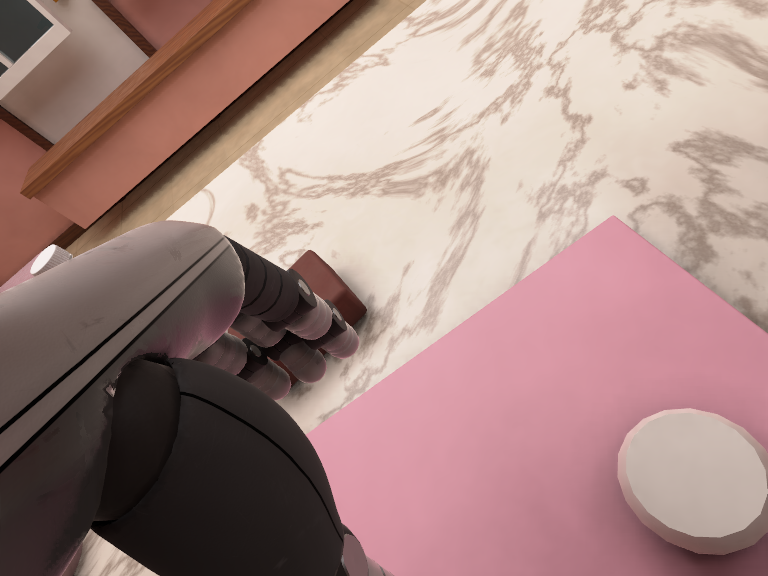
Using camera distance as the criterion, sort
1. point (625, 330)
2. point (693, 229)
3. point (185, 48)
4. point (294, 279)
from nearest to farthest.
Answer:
point (294, 279) < point (625, 330) < point (693, 229) < point (185, 48)

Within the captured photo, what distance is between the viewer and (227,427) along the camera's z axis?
0.323ft

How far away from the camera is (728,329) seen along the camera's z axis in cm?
32.4

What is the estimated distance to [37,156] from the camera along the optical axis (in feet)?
10.16

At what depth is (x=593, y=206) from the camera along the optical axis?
0.45 meters

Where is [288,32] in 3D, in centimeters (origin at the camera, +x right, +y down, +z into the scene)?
(-55.2, -147.8, 278.5)

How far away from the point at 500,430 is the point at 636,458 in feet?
0.36

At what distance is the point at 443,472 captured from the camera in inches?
14.72

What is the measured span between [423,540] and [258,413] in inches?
11.85

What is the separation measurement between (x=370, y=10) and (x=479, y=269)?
2952mm

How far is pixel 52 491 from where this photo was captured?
0.236ft

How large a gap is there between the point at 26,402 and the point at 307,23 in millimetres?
3150

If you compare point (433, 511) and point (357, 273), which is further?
point (357, 273)

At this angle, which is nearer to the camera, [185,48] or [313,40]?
[185,48]

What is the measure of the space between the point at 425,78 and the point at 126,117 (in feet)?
8.70

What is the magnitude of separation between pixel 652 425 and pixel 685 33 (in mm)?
443

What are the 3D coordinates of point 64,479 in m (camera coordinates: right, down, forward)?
(-0.049, 0.029, 0.074)

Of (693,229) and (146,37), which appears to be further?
(146,37)

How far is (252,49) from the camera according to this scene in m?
2.77

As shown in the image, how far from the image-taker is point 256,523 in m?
0.10

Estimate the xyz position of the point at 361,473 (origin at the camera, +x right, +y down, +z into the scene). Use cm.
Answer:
(-1.9, 15.8, 41.0)

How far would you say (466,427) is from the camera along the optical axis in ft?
1.26

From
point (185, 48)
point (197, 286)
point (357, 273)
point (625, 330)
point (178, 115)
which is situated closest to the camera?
point (197, 286)
